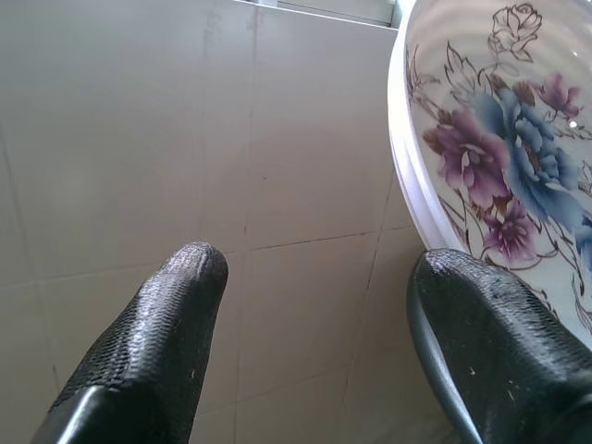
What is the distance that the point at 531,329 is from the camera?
64mm

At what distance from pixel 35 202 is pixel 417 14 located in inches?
12.29

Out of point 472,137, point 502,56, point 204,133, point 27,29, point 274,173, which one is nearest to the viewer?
point 472,137

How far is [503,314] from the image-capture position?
6.8 cm

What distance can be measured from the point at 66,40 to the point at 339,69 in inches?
9.47

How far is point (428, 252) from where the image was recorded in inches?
3.84

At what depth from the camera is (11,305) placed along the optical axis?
332 mm

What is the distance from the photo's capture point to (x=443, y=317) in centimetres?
8.9

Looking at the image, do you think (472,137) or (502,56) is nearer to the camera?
(472,137)

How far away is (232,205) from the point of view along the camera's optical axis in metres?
0.390

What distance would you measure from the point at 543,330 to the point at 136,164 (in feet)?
1.081

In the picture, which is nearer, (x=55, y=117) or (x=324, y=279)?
(x=55, y=117)

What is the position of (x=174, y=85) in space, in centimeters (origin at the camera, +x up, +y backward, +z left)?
(11.4, -31.5, 10.6)

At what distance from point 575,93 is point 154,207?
336 mm

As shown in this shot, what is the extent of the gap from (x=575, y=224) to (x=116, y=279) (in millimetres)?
371

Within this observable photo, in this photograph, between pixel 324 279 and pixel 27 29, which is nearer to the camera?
pixel 27 29

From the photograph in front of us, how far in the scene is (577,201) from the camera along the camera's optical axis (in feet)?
0.663

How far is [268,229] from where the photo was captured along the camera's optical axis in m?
0.424

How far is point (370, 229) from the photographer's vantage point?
50.4 centimetres

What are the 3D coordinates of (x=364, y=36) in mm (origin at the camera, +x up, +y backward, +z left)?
(189, -383, -66)

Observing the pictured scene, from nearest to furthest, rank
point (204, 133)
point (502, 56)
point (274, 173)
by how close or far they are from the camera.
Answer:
1. point (502, 56)
2. point (204, 133)
3. point (274, 173)

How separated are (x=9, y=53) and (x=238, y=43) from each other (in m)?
0.166

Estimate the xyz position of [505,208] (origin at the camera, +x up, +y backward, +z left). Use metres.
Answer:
(0.006, -0.181, -0.099)
